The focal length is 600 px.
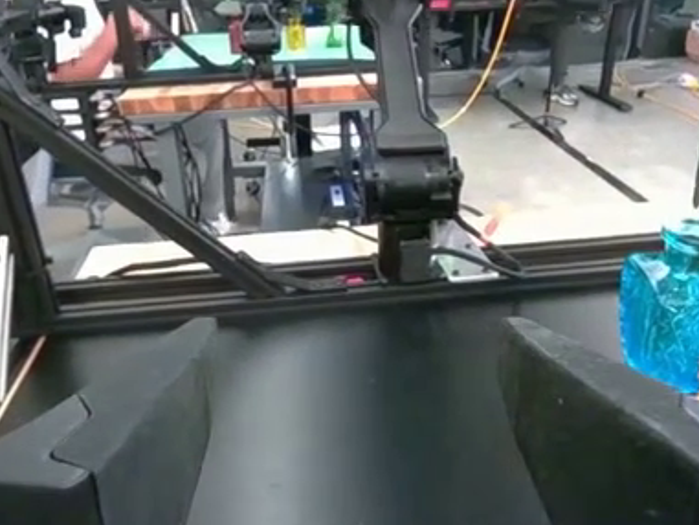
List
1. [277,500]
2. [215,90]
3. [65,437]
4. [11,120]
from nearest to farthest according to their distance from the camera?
[65,437]
[277,500]
[11,120]
[215,90]

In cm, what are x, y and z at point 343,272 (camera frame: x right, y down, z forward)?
(-0.7, 1.0, 63.0)

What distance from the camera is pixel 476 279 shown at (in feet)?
1.944

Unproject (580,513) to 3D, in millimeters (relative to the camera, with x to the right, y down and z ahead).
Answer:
(31, 34, 84)

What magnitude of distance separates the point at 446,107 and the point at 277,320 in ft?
12.106

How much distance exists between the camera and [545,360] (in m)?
0.090

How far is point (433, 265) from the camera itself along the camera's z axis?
60.1 cm

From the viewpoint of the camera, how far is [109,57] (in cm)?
167.0

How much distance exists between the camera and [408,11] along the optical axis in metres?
0.403

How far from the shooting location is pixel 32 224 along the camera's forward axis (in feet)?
1.684

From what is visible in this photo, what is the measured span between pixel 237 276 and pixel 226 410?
150mm

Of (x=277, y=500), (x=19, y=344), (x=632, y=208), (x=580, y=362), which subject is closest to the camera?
(x=580, y=362)

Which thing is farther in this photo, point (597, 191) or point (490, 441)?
point (597, 191)

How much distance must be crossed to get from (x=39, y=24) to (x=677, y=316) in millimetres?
1628

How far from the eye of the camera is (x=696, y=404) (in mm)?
74

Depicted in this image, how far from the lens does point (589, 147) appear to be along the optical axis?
11.177ft

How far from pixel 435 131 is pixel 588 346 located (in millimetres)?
227

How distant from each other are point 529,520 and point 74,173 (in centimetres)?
43.6

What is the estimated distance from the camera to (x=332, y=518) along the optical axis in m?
0.373

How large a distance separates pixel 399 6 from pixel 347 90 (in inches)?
45.56

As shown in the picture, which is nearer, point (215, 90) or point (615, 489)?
point (615, 489)

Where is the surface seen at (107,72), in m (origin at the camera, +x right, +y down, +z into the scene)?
(-0.692, -0.543, 1.642)

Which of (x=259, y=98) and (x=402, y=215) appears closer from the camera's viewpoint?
(x=402, y=215)
